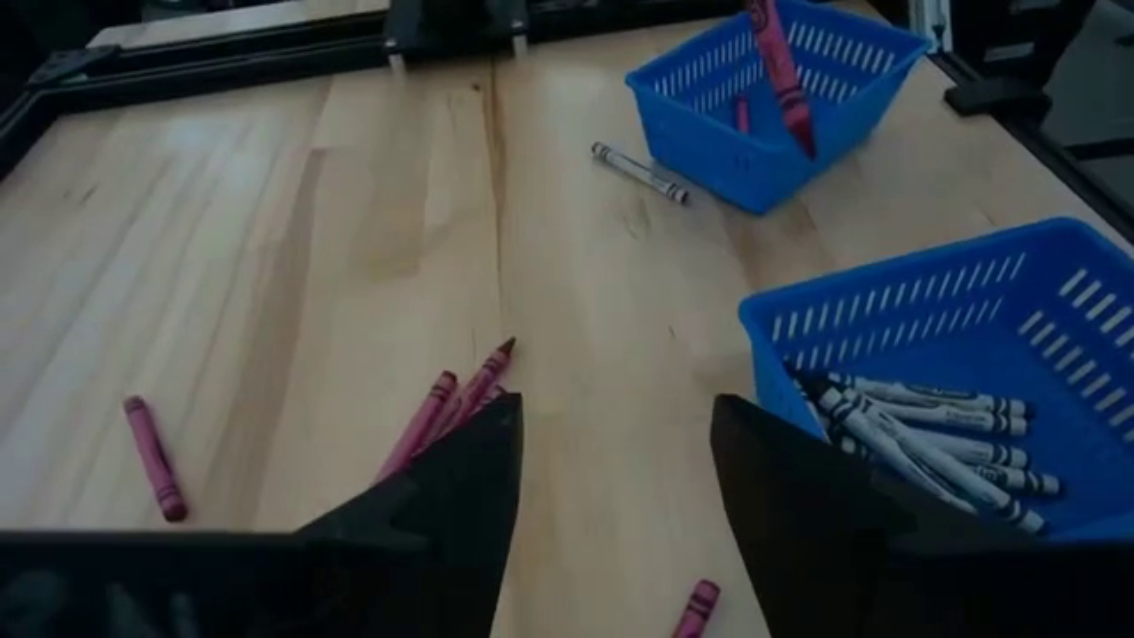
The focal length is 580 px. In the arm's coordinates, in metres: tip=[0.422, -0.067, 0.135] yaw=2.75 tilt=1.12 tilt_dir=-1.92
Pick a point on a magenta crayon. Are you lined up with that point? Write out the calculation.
Magenta crayon: pixel (139, 417)
Where the gripper would land if lowered vertically: (635, 633)
Offset right in the picture ≈ -0.237 m
Offset up in the picture ≈ 0.100 m
Picture right, in the arm's axes = (cos(yaw), sin(yaw)) = (cos(2.75), sin(2.75)) = (-0.924, 0.382)
Picture up, in the arm's axes = (-sin(yaw), cos(yaw)) = (-0.382, -0.924)
Move = offset right × picture right + offset up × picture up = -0.237 × (-0.924, 0.382) + 0.100 × (-0.382, -0.924) = (0.181, -0.183) m
New position = tip + move = (0.422, -0.067) + (0.181, -0.183) = (0.603, -0.250) m
Distance to move = √(0.181² + (-0.183)²) = 0.257 m
Lined up (within 0.02 m)? 0.257 ≥ 0.02, so no
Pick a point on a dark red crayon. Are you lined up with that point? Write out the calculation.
Dark red crayon: pixel (706, 592)
Where the gripper would land if lowered vertically: (635, 633)
Offset right in the picture ≈ 0.027 m
Offset up in the picture ≈ 0.012 m
Picture right, in the arm's axes = (cos(yaw), sin(yaw)) = (cos(2.75), sin(2.75)) = (-0.924, 0.382)
Picture up, in the arm's axes = (-sin(yaw), cos(yaw)) = (-0.382, -0.924)
Move = offset right × picture right + offset up × picture up = 0.027 × (-0.924, 0.382) + 0.012 × (-0.382, -0.924) = (-0.030, -0.001) m
New position = tip + move = (0.422, -0.067) + (-0.030, -0.001) = (0.392, -0.068) m
Distance to move = √((-0.030)² + (-0.001)²) = 0.030 m
Lined up (within 0.02 m)? 0.030 ≥ 0.02, so no
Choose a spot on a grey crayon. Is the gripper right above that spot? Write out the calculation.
Grey crayon: pixel (608, 156)
Where the gripper would land if lowered vertically: (635, 633)
Offset right in the picture ≈ 0.005 m (measured parallel to the ground, though from here the point appears left of the landing spot)
Offset up in the picture ≈ 0.282 m
Picture right, in the arm's axes = (cos(yaw), sin(yaw)) = (cos(2.75), sin(2.75)) = (-0.924, 0.382)
Picture up, in the arm's axes = (-sin(yaw), cos(yaw)) = (-0.382, -0.924)
Move = offset right × picture right + offset up × picture up = 0.005 × (-0.924, 0.382) + 0.282 × (-0.382, -0.924) = (-0.112, -0.259) m
New position = tip + move = (0.422, -0.067) + (-0.112, -0.259) = (0.310, -0.326) m
Distance to move = √((-0.112)² + (-0.259)²) = 0.282 m
Lined up (within 0.02 m)? 0.282 ≥ 0.02, so no
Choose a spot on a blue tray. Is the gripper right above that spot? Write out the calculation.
Blue tray: pixel (994, 316)
Where the gripper would land if lowered vertically: (635, 633)
Offset right in the picture ≈ 0.176 m
Offset up in the picture ≈ 0.122 m
Picture right, in the arm's axes = (cos(yaw), sin(yaw)) = (cos(2.75), sin(2.75)) = (-0.924, 0.382)
Picture up, in the arm's axes = (-sin(yaw), cos(yaw)) = (-0.382, -0.924)
Move = offset right × picture right + offset up × picture up = 0.176 × (-0.924, 0.382) + 0.122 × (-0.382, -0.924) = (-0.209, -0.045) m
New position = tip + move = (0.422, -0.067) + (-0.209, -0.045) = (0.213, -0.112) m
Distance to move = √((-0.209)² + (-0.045)²) = 0.214 m
Lined up (within 0.02 m)? 0.214 ≥ 0.02, so no
